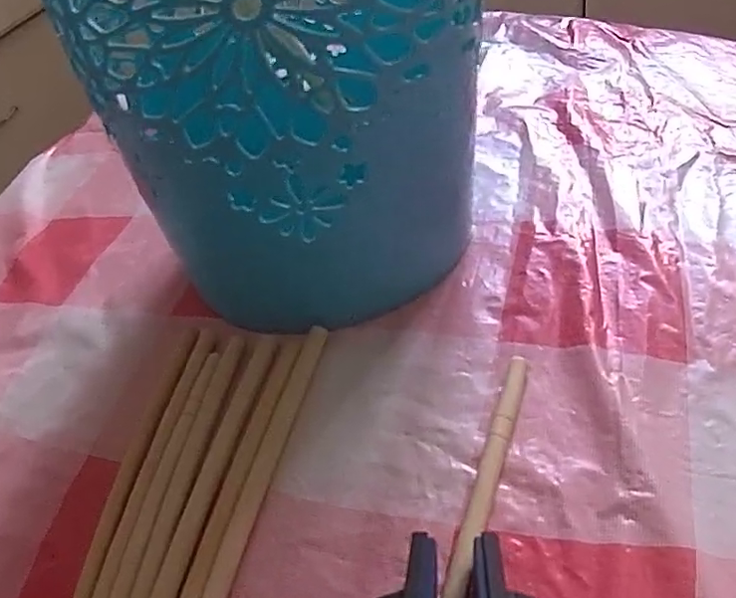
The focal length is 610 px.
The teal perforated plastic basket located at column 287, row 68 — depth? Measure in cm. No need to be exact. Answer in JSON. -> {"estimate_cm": 12}
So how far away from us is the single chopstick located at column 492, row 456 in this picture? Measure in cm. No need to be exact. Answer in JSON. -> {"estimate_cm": 14}
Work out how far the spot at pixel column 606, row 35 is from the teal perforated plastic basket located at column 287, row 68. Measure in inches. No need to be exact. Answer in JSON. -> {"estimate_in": 11}
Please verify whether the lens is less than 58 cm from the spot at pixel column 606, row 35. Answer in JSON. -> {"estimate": true}
